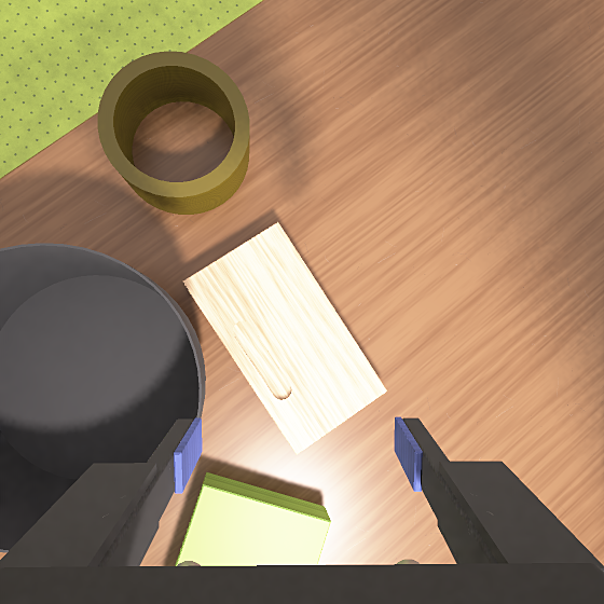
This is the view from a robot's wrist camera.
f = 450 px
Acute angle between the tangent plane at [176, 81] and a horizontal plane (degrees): 90°
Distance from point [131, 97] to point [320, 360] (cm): 22 cm
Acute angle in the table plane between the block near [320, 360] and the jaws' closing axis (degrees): 57°
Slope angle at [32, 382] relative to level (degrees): 0°
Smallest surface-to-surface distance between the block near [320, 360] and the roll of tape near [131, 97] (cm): 4 cm
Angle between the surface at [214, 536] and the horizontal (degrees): 0°
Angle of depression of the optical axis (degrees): 83°
